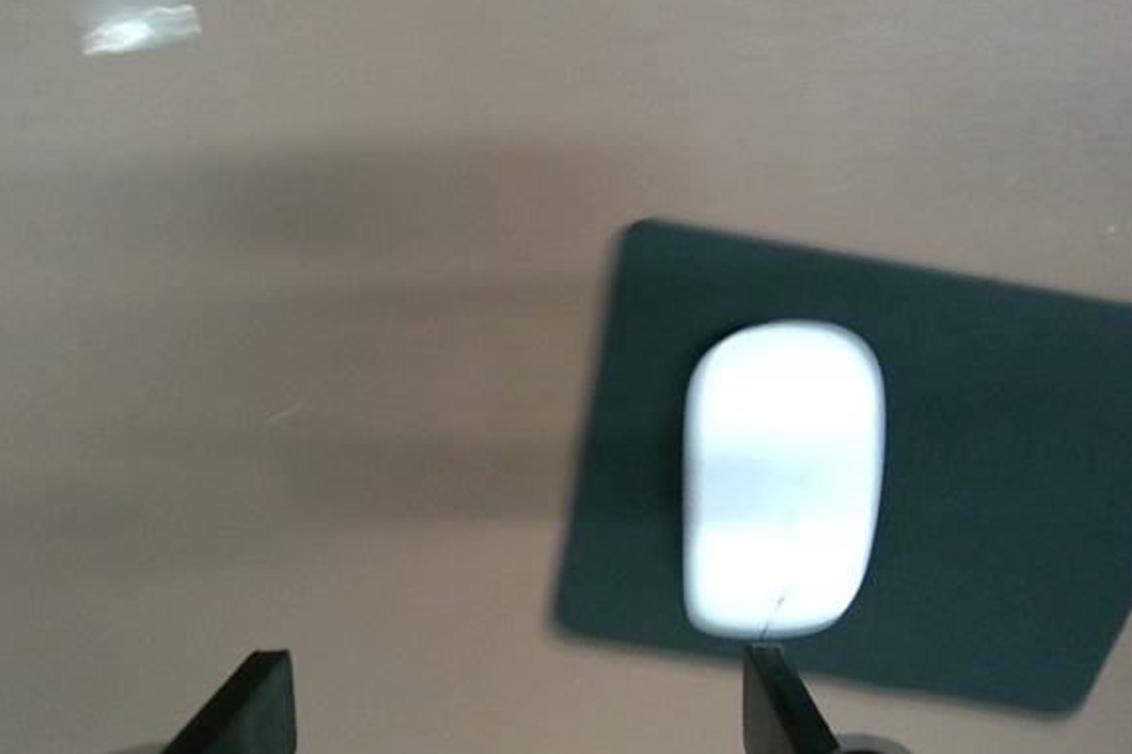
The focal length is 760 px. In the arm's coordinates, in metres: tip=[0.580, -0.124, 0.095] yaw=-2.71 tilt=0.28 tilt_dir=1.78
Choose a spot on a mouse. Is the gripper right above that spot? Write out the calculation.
Mouse: pixel (785, 478)
Where the gripper would land: (558, 443)
Error right in the picture ≈ 0.074 m
Error up in the picture ≈ -0.002 m
Picture right, in the arm's axes = (cos(yaw), sin(yaw)) = (cos(-2.71), sin(-2.71)) = (-0.908, -0.418)
Picture up, in the arm's axes = (-sin(yaw), cos(yaw)) = (0.418, -0.908)
Move = error right × picture right + error up × picture up = 0.074 × (-0.908, -0.418) + (-0.002) × (0.418, -0.908) = (-0.068, -0.029) m
New position = tip + move = (0.580, -0.124) + (-0.068, -0.029) = (0.512, -0.153) m
Distance to move = √((-0.068)² + (-0.029)²) = 0.074 m
Lined up (within 0.02 m)? 0.074 ≥ 0.02, so no
